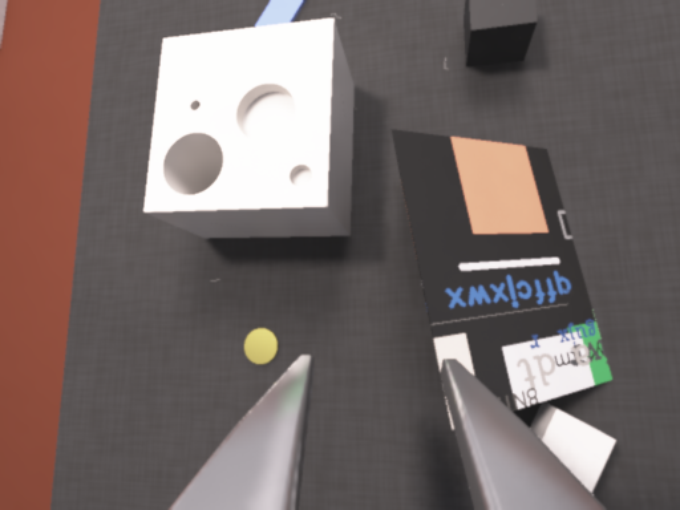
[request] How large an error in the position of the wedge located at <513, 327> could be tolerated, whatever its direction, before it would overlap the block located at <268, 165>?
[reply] 0.030 meters.
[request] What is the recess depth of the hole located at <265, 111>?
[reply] 0.008 meters.
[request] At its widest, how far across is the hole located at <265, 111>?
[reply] 0.031 meters.
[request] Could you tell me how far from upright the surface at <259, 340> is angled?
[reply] 90°.
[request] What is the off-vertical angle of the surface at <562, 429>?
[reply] 90°.
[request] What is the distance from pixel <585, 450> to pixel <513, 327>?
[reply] 0.062 meters.
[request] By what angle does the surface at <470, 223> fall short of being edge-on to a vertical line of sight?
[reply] 51°.
